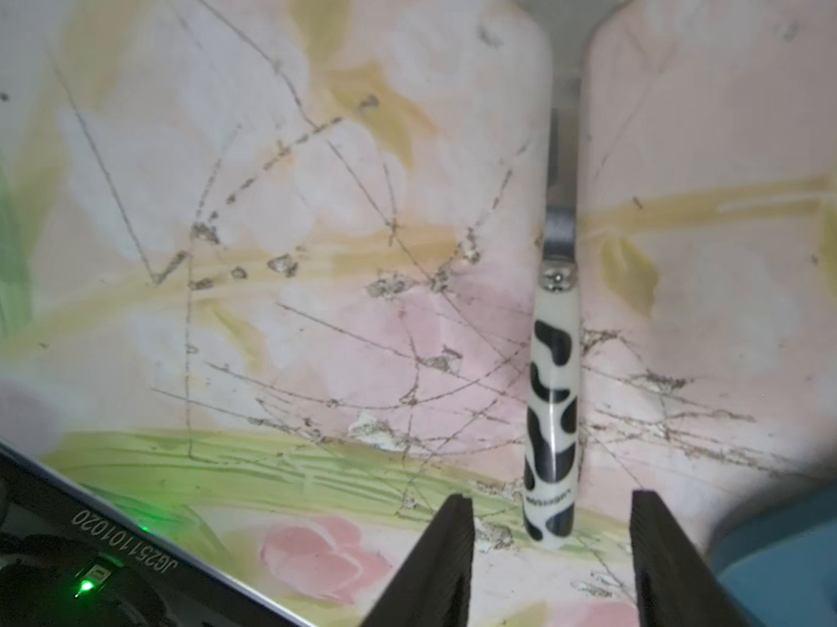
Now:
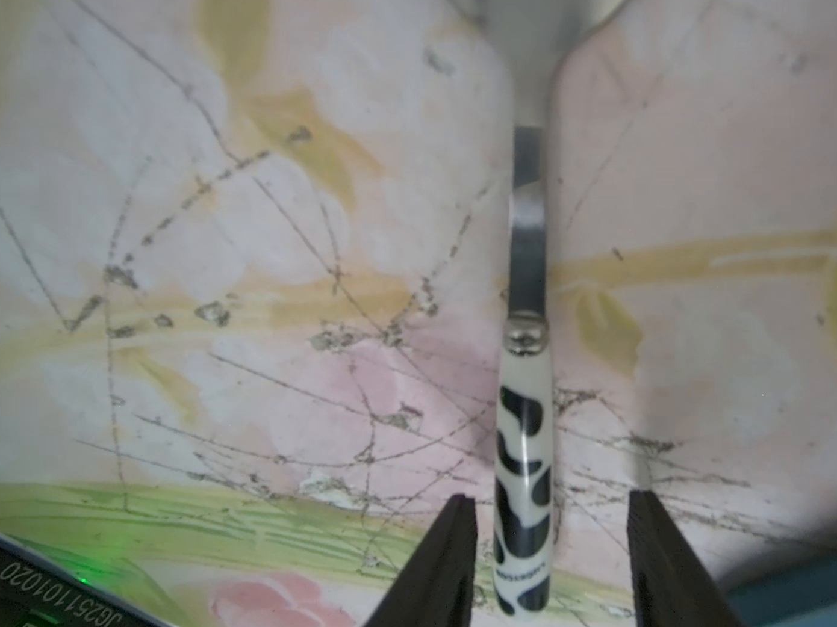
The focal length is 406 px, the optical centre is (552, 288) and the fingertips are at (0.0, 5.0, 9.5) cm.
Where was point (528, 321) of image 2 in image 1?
[560, 261]
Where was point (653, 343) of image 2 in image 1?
[668, 285]
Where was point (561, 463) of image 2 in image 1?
[585, 401]
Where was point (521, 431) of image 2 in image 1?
[552, 361]
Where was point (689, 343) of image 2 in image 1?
[700, 284]
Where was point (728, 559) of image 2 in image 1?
[735, 494]
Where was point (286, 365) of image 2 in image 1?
[344, 312]
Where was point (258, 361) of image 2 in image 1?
[319, 309]
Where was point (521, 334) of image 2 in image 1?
[553, 272]
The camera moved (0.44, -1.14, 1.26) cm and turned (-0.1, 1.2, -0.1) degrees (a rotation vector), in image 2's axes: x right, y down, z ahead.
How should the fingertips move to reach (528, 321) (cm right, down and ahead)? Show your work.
Same point in image 1: (560, 261)
Lens distortion: small, but non-square pixels can throw off triangulation
Depth by eye ≈ 7.8 cm
Right of the camera = (x − centre x) × depth / focal length = (528 − 552) × 7.8 / 406 = -0.5 cm
Down from the camera = (y − centre y) × depth / focal length = (321 − 288) × 7.8 / 406 = 0.6 cm
From the fingertips = (right, down, depth) − fingertips = (-0.5, 0.6, 7.8) − (0.0, 5.0, 9.5) = (-0.5, -4.4, -1.7) cm
Would the fingertips close on that exact spot? no
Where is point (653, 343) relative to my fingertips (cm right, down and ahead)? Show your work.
Same point in image 1: (668, 285)
Lens distortion: small
Corrected for the turn = (668, 285) rotated by (0.1, -1.2, 0.1) degrees = (659, 285)
Shift in y = 285 − 343 = -58 px
Pixels from centre = 285 − 288 = -3 px
Depth = (focal length × move down − pixels from centre × move ahead) / shift = (406 × (-1.14) − (-3) × 1.26) / (-58) = (-462.84 − (-3.78)) / (-58) = -459.06 / (-58) = 7.9 cm
Right of the camera = (x − centre x) × depth / focal length = (653 − 552) × 7.9 / 406 = 2.0 cm
Down from the camera = (y − centre y) × depth / focal length = (343 − 288) × 7.9 / 406 = 1.1 cm
From the fingertips = (right, down, depth) − fingertips = (2.0, 1.1, 7.9) − (0.0, 5.0, 9.5) = (2.0, -3.9, -1.6) cm
Would the fingertips close on that exact spot? no
